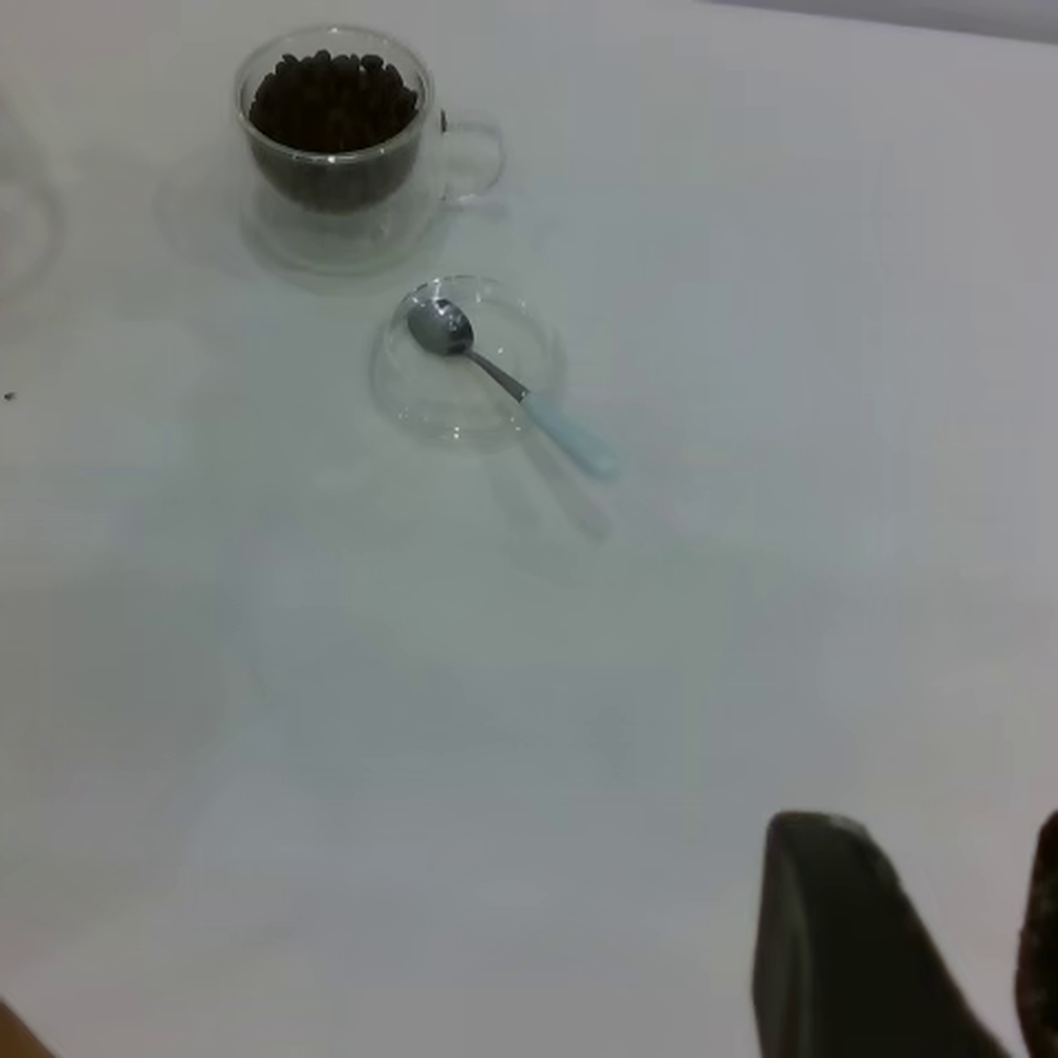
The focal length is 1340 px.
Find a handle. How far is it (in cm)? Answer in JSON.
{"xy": [576, 441], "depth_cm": 57.0}
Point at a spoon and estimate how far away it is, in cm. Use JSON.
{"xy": [439, 325], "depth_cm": 59.9}
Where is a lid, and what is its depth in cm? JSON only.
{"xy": [444, 397], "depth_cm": 58.1}
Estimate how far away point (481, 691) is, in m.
0.51
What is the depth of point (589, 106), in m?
0.68
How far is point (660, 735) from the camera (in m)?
0.50
